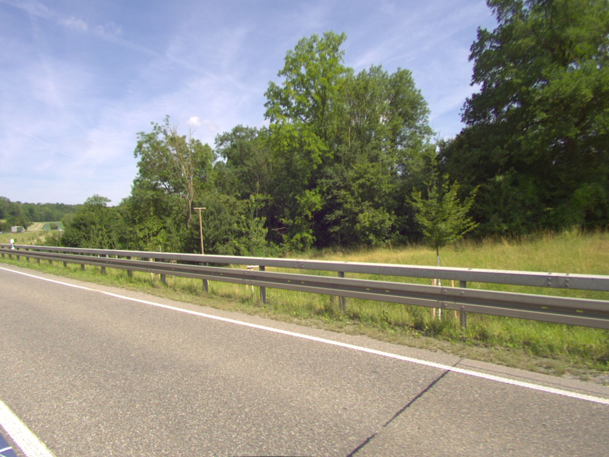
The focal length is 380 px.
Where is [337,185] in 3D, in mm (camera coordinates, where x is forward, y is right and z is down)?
(37407, 3089, -4077)

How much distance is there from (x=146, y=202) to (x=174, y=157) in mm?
6396

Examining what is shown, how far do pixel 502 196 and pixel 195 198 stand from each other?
99.7 feet

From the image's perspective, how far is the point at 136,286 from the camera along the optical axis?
10372 millimetres

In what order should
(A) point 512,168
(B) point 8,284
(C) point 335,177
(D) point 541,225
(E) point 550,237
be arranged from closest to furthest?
(B) point 8,284 < (E) point 550,237 < (D) point 541,225 < (A) point 512,168 < (C) point 335,177

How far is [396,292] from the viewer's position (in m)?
17.9

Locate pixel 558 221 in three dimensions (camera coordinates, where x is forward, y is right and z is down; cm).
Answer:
(2632, 1656, -42)

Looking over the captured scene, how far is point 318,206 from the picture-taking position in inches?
1497

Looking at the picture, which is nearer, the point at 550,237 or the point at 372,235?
the point at 550,237

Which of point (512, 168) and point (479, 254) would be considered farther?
point (512, 168)

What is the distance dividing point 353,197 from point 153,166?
27.7 m

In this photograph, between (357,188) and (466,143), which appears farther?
(466,143)

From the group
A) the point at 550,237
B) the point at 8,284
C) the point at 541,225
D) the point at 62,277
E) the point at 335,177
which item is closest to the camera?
the point at 8,284

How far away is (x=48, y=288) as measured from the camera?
34.2ft

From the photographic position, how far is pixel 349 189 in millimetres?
40047

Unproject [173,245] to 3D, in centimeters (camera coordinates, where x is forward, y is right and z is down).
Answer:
(3968, -1404, 175)

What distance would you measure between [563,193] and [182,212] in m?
35.9

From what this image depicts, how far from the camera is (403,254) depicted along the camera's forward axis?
30.0m

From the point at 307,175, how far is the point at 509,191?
18.5 m

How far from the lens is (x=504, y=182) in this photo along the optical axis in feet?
94.5

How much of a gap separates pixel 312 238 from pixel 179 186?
17964mm

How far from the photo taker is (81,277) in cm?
1286

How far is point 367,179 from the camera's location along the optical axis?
32.3m
